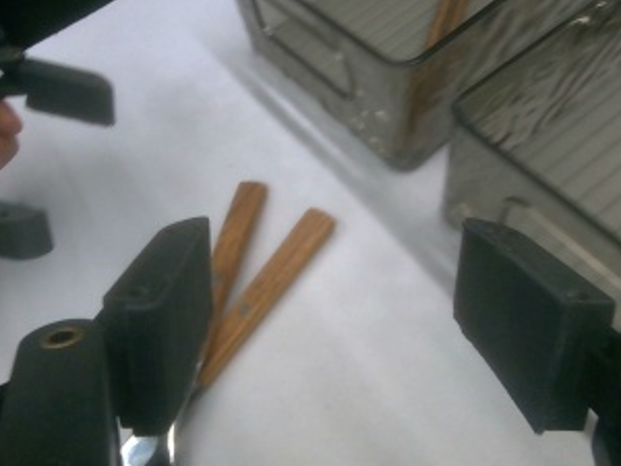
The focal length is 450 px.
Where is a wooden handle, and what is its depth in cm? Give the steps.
Pixel: (307, 237)
Opposite edges: (198, 375), (325, 213)
Size in the image = √((325 - 198)² + (375 - 213)²) = 206 px
Real size ≈ 9.5 cm
Distance = focal length · real size / size in the image = 450 · 9.5 / 206 = 20.8 cm
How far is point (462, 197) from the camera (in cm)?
18.8
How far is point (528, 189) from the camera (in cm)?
14.2
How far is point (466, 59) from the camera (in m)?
0.188
